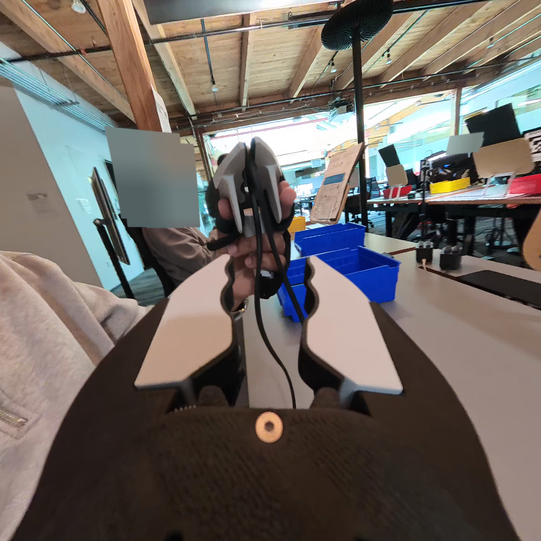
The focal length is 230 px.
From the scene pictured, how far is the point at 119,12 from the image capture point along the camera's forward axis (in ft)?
4.760

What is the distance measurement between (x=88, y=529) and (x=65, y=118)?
17.791ft

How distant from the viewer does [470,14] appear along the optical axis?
3690 mm

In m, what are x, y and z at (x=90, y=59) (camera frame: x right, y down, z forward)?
(-2.681, -3.146, 3.377)

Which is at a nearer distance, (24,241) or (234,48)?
(24,241)

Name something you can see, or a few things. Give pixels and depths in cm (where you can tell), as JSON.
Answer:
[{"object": "white table", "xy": [439, 336], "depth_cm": 42.7}, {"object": "grey sleeve", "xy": [44, 322], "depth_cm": 26.9}, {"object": "cable", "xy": [257, 292]}]

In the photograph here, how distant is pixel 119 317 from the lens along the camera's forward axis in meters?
0.368

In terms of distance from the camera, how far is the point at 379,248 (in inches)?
39.17

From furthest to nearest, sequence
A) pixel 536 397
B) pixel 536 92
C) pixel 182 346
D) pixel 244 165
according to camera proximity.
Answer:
pixel 536 92 > pixel 536 397 > pixel 244 165 > pixel 182 346

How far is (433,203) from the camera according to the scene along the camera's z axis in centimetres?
205.0

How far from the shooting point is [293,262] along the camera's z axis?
2.354 feet

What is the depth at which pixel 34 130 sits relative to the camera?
2993mm

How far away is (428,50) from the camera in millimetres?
4464

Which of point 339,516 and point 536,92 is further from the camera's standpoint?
point 536,92

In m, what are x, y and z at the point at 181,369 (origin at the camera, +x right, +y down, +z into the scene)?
(-0.026, 0.029, 0.066)

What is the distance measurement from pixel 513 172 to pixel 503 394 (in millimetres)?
2015

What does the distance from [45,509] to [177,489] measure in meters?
0.025

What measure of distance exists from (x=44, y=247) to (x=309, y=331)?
453.7 cm
